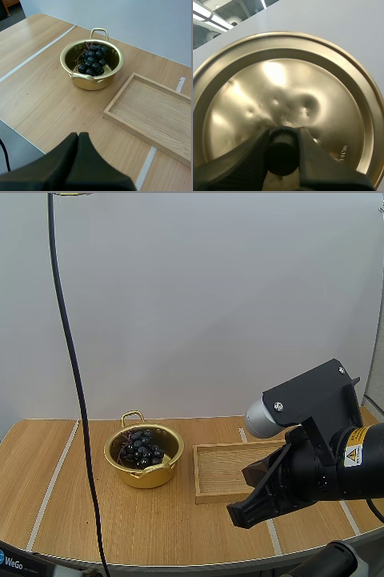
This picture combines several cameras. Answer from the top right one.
The camera sees the spot at pixel (374,59) at a depth of 374 millimetres.
The distance from the camera to the spot at pixel (297,11) is 399 millimetres.
Seen from the camera, the spot at pixel (376,32) lies at a depth of 375 millimetres.
The image puts the spot at pixel (281,6) at a depth of 405 millimetres.
The distance from the camera to the spot at pixel (331,36) is 386 millimetres.
